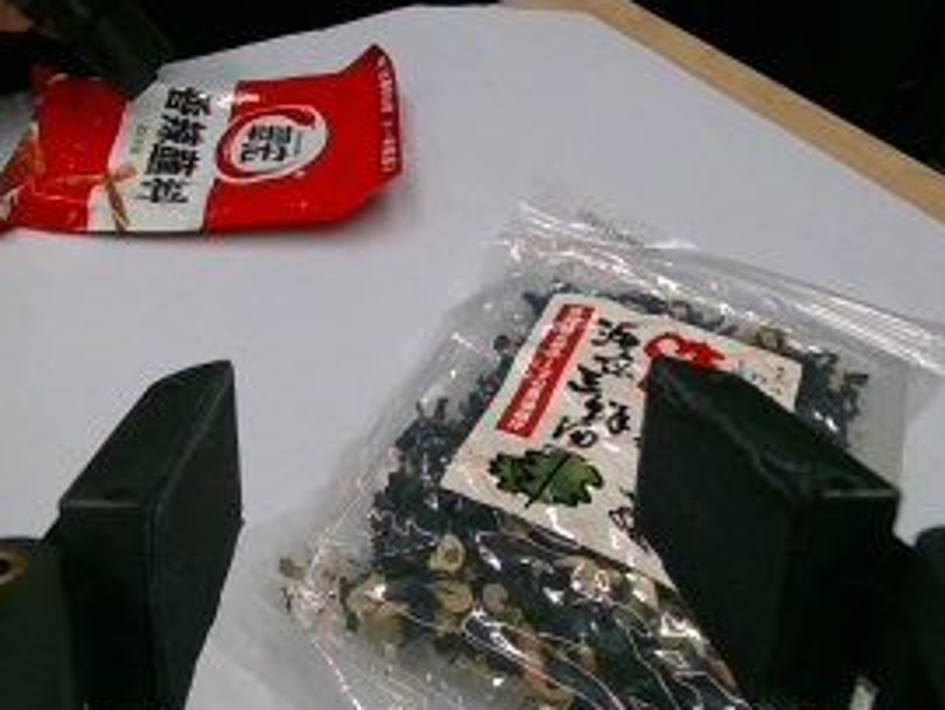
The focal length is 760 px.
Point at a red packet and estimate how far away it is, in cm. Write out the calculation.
Location: (271, 152)
Edges: (11, 156), (398, 132)
Apparent span = √((398 − 11)² + (156 − 132)²) = 388 px
Actual span ≈ 20.4 cm
Distance from the camera = focal length × actual span ÷ apparent span = 760 × 20.4 ÷ 388 = 40.0 cm
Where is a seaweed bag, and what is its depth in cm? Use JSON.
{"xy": [495, 613], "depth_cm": 22.3}
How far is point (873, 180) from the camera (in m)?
0.429
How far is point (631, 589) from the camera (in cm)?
22.4
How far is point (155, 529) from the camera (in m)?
0.068
